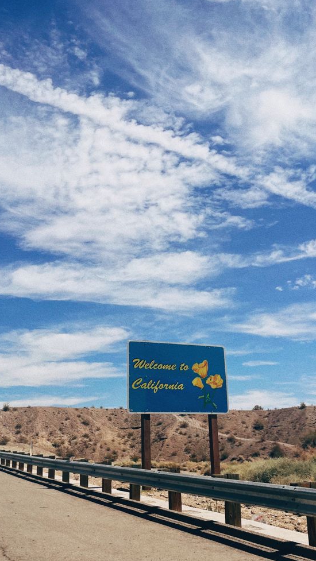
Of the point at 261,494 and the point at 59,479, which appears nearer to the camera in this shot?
the point at 261,494

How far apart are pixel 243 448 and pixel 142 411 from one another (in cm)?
4107

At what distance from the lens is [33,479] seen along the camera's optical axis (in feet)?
61.7

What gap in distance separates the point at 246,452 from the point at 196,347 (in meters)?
37.4

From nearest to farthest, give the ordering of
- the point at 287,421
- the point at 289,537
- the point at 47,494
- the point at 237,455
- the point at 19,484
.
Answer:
1. the point at 289,537
2. the point at 47,494
3. the point at 19,484
4. the point at 237,455
5. the point at 287,421

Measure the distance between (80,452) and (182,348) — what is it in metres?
50.5

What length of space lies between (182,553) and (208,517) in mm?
3105

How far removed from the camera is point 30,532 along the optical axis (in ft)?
27.3

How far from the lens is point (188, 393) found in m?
21.3

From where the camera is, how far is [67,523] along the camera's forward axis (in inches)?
360

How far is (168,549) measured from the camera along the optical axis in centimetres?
709

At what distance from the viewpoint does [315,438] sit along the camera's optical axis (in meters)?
54.9

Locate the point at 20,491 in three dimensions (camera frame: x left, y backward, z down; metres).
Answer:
(4.01, -14.47, 6.20)

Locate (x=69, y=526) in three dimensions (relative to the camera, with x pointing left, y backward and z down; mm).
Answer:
(1579, -8864, 4423)

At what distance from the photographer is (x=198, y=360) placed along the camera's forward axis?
21715 millimetres

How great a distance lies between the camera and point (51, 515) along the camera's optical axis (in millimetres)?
10012

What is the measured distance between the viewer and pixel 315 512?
674 cm

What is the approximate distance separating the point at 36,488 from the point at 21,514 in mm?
5611

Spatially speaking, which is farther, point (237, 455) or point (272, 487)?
point (237, 455)

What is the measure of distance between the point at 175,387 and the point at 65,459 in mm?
6089

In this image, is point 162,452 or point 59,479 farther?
point 162,452

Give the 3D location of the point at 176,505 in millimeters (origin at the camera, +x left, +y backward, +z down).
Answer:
(-378, -10361, 4715)

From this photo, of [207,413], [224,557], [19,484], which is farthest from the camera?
[207,413]
